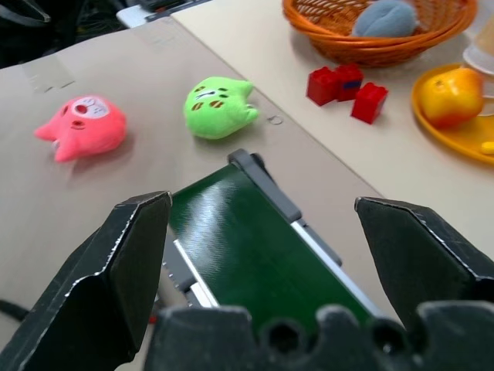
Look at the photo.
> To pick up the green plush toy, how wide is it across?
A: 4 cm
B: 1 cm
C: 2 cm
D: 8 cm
D
